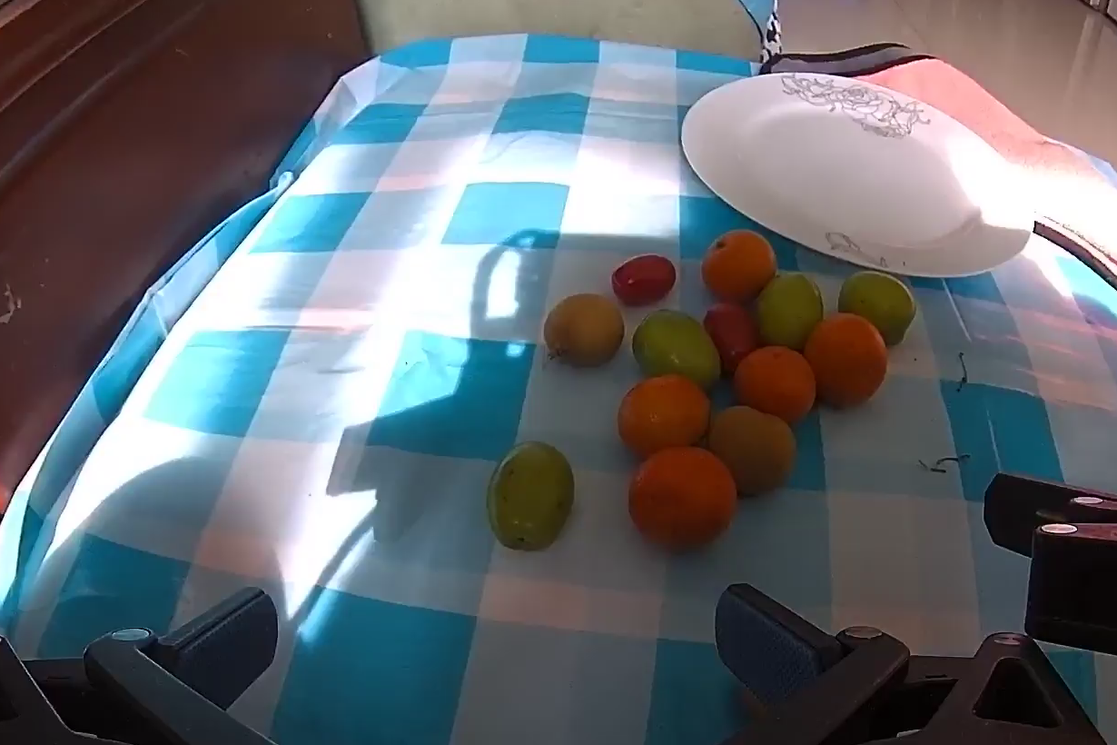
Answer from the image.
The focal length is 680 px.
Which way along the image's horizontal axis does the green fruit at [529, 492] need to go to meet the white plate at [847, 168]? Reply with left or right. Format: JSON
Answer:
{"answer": "right"}
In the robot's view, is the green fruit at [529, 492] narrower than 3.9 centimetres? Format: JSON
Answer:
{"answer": true}
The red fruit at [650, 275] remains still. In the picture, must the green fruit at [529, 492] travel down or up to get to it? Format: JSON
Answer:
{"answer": "up"}
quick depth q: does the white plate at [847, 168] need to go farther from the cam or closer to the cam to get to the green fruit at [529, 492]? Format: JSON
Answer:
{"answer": "closer"}
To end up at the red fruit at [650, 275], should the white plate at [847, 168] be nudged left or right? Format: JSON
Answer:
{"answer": "left"}
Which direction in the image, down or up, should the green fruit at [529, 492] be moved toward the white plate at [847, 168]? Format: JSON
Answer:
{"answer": "up"}
